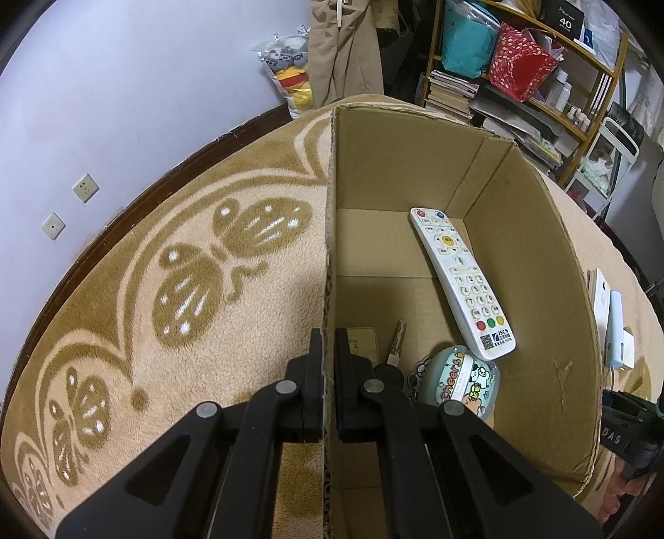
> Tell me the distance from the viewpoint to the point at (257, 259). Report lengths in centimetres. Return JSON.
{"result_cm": 23.2}
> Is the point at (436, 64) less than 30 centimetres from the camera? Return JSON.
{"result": false}
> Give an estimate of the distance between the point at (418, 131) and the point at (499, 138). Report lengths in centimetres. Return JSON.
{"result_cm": 6.6}
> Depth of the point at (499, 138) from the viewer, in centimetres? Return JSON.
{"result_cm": 14.1}
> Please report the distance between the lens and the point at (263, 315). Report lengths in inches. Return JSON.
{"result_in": 8.0}
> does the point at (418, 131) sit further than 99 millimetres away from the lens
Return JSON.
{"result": true}
